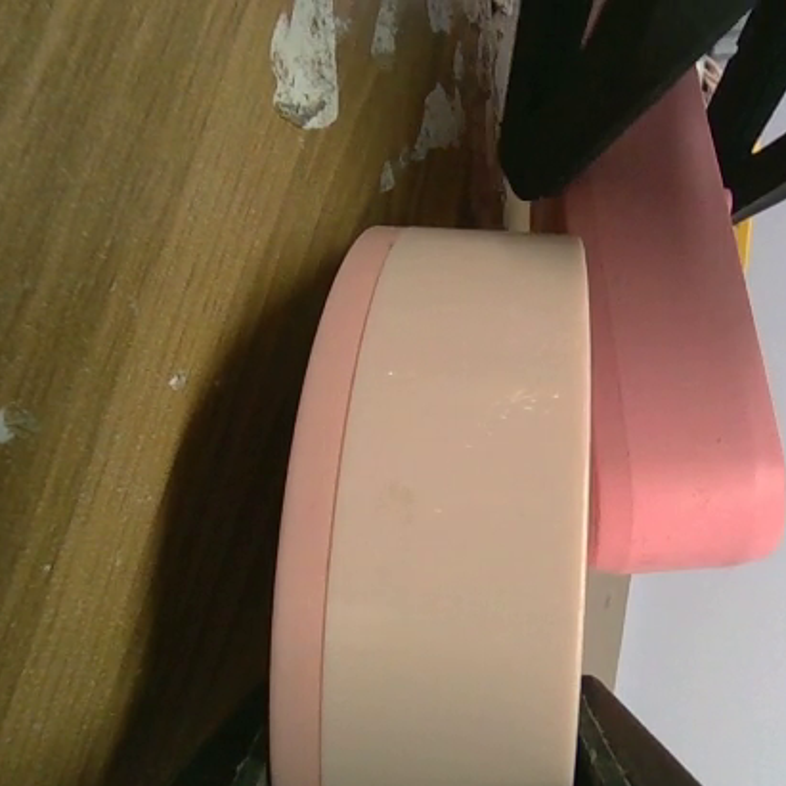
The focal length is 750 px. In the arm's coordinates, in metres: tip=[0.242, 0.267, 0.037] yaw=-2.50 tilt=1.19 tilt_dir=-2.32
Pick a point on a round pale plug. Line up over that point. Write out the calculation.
Round pale plug: at (458, 574)
Spot straight below the gripper: (232, 672)
Error right in the image ≈ -0.011 m (as if seen from straight overhead; perspective puts the point's pixel right of the landing spot)
Error up in the image ≈ 0.027 m
Image right, in the arm's axes = (cos(yaw), sin(yaw)) = (cos(-2.50), sin(-2.50)) = (-0.801, -0.598)
Image up, in the arm's axes = (-sin(yaw), cos(yaw)) = (0.598, -0.801)
Move = error right × image right + error up × image up = -0.011 × (-0.801, -0.598) + 0.027 × (0.598, -0.801) = (0.025, -0.015) m
Target = tip + move = (0.242, 0.267) + (0.025, -0.015) = (0.267, 0.252) m
Length of the move = √(0.025² + (-0.015)²) = 0.029 m
Already lined up (within 0.02 m)? 0.029 ≥ 0.02, so no
